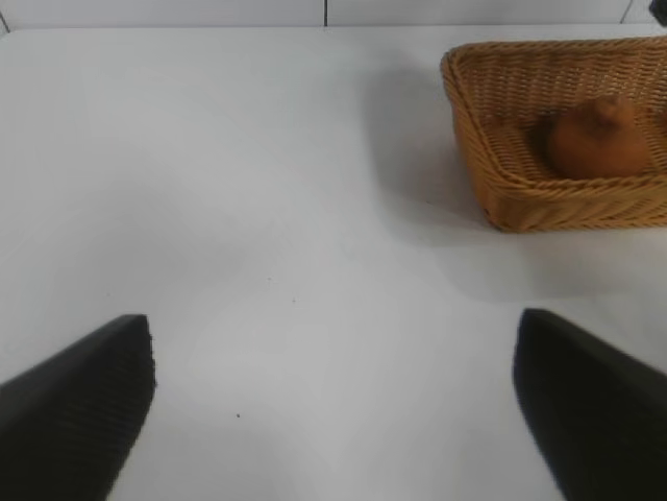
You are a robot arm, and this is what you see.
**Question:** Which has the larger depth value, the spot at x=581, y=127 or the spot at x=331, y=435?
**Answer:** spot at x=581, y=127

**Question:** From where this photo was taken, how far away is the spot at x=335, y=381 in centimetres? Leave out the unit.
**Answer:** 38.9

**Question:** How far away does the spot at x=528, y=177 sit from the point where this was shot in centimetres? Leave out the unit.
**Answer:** 50.8

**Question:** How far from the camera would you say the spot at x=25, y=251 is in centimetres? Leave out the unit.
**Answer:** 45.4

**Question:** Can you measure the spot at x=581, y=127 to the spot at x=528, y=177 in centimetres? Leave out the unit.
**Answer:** 6.2

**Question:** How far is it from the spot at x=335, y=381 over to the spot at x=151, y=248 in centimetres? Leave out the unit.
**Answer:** 19.5

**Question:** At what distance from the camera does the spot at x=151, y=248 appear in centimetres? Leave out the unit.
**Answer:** 45.9

